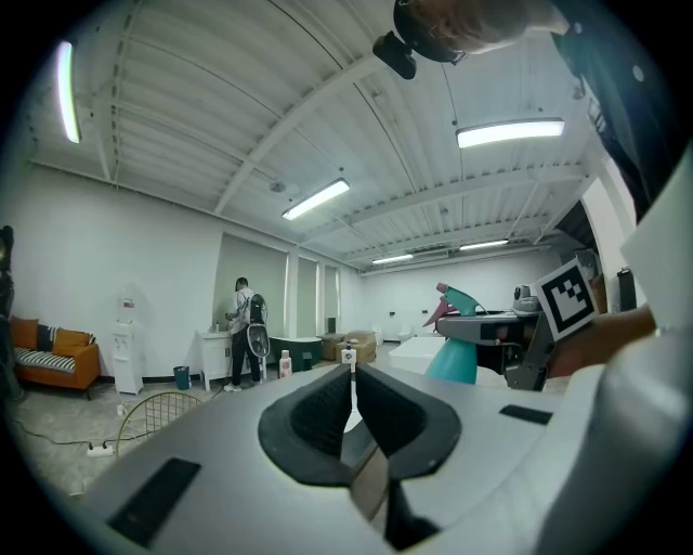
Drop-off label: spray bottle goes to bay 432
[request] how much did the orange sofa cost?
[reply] Can't tell from the photo
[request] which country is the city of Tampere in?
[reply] Finland
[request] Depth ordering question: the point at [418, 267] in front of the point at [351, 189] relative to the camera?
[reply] No.
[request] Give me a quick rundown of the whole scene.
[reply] It's a fisheye view past dark gripper jaws into a big white-walled room with strip lights on the ceiling. A teal spray bottle is near the gripper, and someone with a backpack stands by the far wall. There's an orange sofa on the left, and part of another person shows at the upper right.
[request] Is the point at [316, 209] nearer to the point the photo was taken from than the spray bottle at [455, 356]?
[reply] No.
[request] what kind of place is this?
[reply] A large indoor room
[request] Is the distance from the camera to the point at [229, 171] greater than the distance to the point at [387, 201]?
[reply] No.
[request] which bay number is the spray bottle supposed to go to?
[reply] It goes to bay 432.
